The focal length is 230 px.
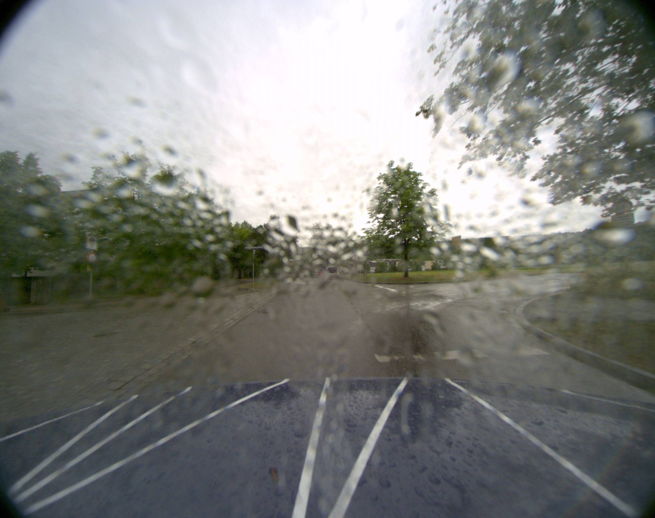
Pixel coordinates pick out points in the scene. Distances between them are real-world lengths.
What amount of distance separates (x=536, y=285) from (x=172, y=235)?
2229 centimetres

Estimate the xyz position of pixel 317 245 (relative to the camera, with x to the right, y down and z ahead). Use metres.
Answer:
(-1.91, -2.60, 45.30)

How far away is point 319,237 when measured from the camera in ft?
148

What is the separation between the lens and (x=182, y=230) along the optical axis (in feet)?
55.4

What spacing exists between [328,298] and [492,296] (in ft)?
22.7

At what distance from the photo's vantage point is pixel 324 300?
10.3 m

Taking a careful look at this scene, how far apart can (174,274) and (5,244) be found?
8.31m

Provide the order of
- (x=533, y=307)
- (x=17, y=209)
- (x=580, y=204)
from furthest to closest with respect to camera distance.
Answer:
(x=17, y=209), (x=533, y=307), (x=580, y=204)

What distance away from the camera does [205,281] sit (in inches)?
893

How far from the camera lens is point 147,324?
6857mm

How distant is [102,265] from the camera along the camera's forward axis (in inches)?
554

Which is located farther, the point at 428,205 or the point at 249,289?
the point at 428,205

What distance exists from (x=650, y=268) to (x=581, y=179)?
1413cm

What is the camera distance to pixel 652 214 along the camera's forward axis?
14.0 feet

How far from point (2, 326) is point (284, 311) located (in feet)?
29.7

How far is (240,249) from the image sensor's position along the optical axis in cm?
2529

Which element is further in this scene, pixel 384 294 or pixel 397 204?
pixel 397 204

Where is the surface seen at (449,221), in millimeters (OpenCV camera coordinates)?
(8309, -2577, 15786)

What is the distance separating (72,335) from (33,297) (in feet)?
39.4

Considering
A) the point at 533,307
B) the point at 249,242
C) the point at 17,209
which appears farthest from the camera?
the point at 249,242

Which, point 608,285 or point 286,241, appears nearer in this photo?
point 608,285

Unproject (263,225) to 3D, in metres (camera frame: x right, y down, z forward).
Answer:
(-7.03, -3.66, 25.72)

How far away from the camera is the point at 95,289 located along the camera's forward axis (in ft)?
46.0
